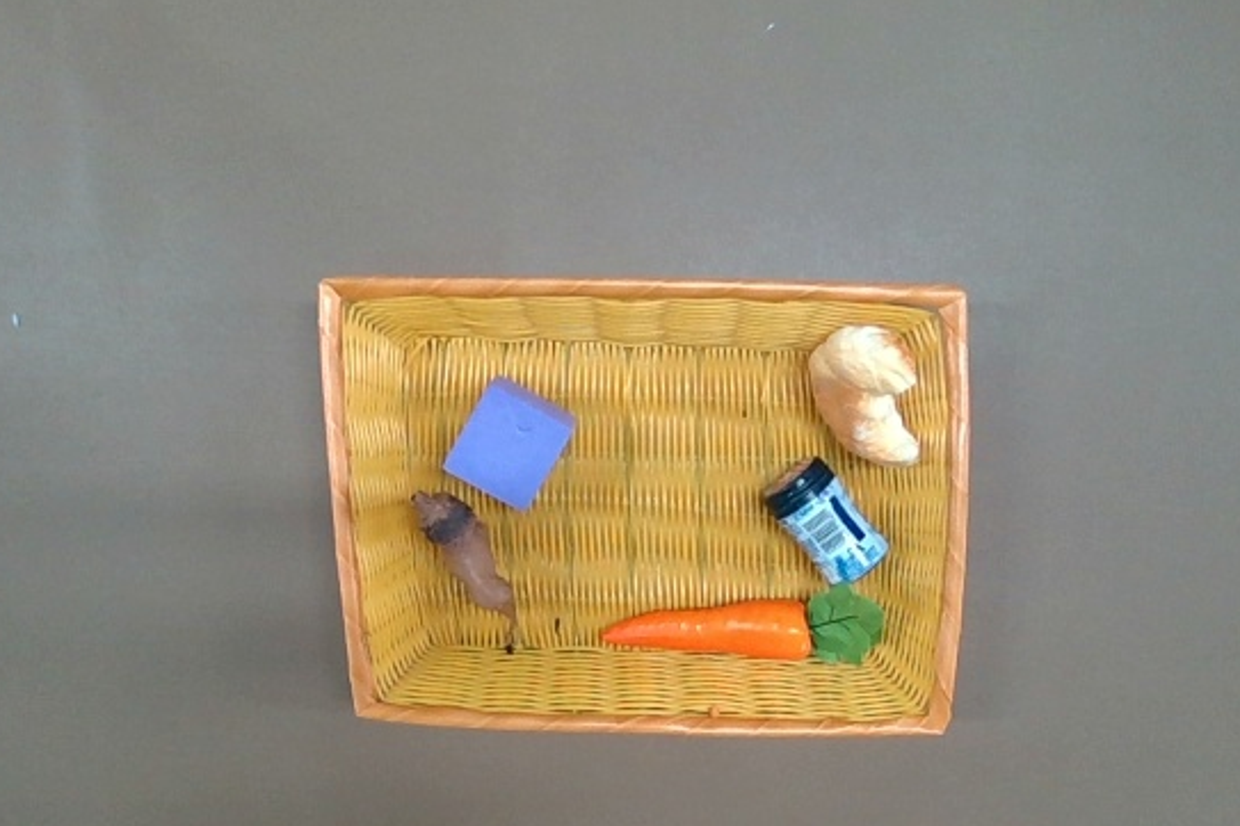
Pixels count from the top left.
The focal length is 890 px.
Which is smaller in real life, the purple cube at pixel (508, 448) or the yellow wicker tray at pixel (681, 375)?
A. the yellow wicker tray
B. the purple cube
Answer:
B.
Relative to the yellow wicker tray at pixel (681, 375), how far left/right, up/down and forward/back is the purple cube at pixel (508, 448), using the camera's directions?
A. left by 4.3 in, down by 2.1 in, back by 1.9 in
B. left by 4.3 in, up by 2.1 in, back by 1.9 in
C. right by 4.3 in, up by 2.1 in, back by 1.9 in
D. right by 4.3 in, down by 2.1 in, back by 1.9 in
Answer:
A.
